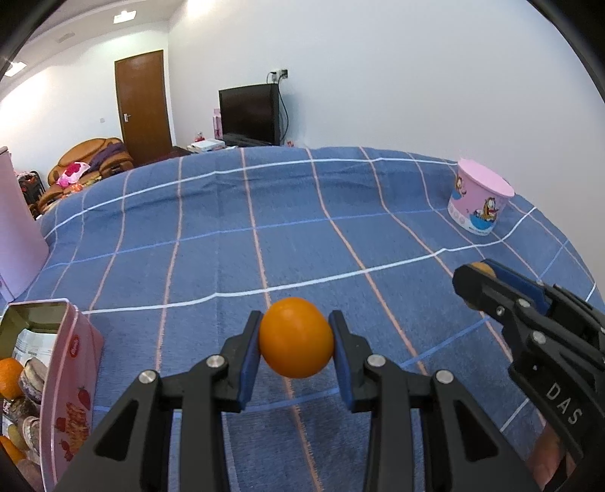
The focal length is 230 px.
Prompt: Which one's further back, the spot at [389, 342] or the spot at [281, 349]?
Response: The spot at [389, 342] is further.

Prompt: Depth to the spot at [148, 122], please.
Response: 282.6 centimetres from the camera.

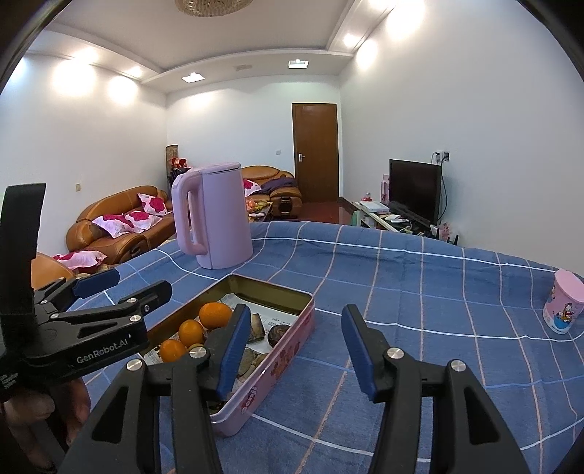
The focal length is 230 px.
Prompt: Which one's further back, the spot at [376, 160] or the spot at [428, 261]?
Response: The spot at [376, 160] is further.

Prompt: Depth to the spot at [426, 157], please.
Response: 155.5 centimetres from the camera.

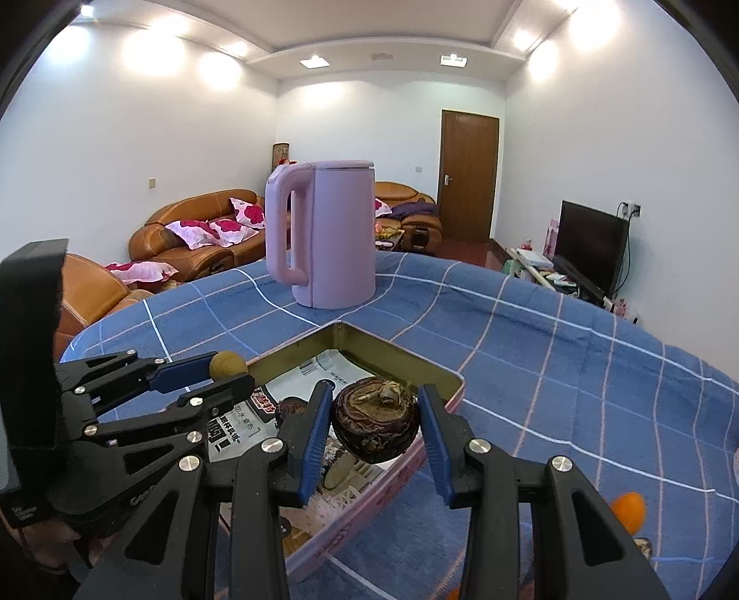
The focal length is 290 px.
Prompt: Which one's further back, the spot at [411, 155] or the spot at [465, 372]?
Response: The spot at [411, 155] is further.

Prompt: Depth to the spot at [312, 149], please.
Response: 375.2 centimetres from the camera.

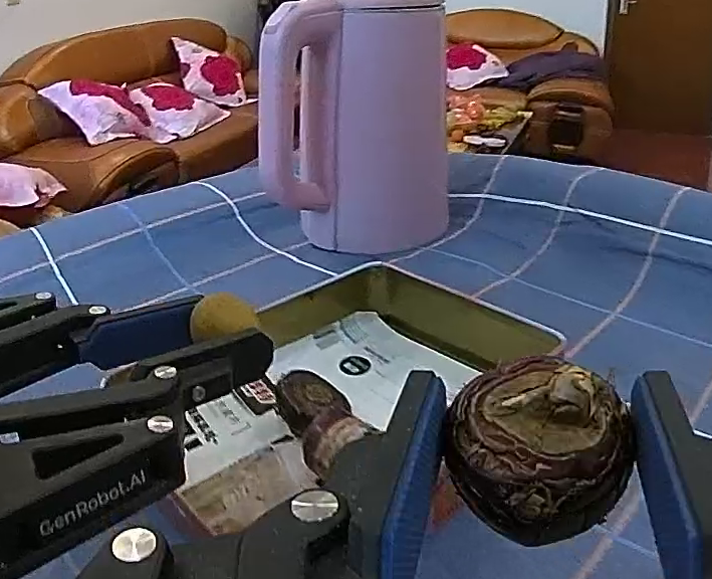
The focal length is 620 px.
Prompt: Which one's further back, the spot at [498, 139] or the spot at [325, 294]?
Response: The spot at [498, 139] is further.

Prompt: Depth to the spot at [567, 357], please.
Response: 36.5 centimetres from the camera.

